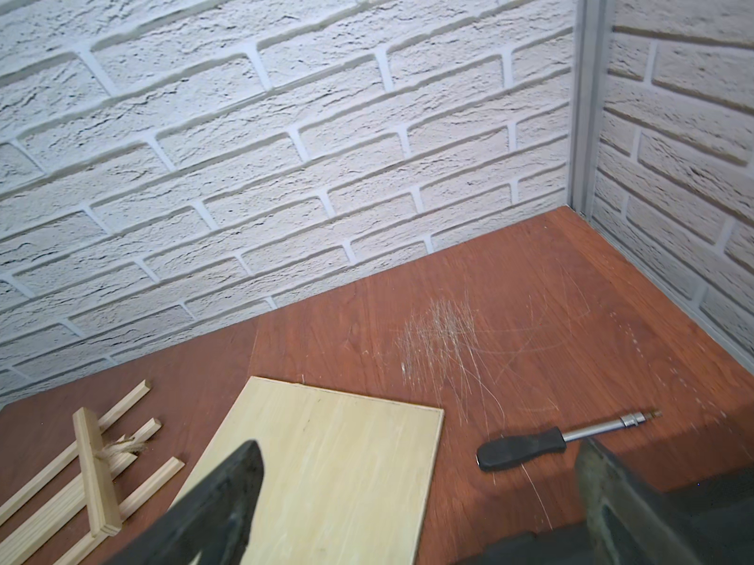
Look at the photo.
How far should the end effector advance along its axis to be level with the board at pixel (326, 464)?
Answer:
6.7 in
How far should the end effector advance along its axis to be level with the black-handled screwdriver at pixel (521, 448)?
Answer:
5.7 in
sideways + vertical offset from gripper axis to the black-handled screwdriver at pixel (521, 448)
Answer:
Right by 3.8 in; down by 7.5 in
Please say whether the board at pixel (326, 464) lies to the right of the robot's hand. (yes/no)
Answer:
No
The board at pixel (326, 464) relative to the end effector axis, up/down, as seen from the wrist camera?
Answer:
Down by 9.8 in
